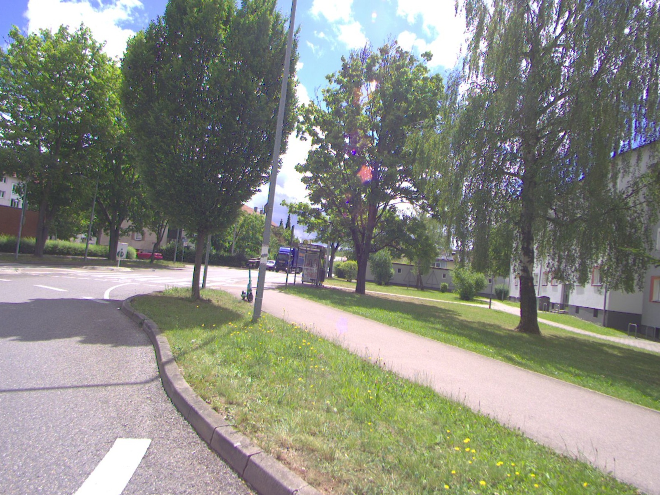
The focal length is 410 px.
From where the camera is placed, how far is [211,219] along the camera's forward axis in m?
11.5

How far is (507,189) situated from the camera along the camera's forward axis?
14.5 m

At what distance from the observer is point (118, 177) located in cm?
3520

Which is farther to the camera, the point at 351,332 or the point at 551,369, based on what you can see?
the point at 351,332

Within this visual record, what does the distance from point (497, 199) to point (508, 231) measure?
4.33 ft

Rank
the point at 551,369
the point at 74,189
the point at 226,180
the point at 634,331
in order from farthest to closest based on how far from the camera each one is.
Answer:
the point at 74,189, the point at 634,331, the point at 226,180, the point at 551,369

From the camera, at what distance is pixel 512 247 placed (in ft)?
48.6

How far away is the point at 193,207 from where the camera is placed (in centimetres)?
1118

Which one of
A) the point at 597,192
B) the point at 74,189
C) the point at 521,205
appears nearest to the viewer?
the point at 597,192

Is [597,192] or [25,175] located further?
[25,175]

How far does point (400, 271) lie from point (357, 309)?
43754 mm

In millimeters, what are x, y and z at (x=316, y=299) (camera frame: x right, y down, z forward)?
(-530, 2032, 16381)

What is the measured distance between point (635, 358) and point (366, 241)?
53.9 feet

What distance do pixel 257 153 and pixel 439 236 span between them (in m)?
40.6

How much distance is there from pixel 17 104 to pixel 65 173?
4.89 m

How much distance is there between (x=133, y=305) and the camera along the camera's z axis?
9.65 meters

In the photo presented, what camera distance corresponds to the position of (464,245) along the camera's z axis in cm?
1670

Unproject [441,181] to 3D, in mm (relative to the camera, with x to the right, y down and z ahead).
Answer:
(4191, -2364, 15265)

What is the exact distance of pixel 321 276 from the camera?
91.6ft

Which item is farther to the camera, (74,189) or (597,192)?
(74,189)

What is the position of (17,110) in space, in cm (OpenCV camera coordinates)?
(-2261, -955, 3021)

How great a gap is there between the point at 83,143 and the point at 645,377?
3387 cm

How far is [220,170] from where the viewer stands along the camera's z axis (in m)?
11.0
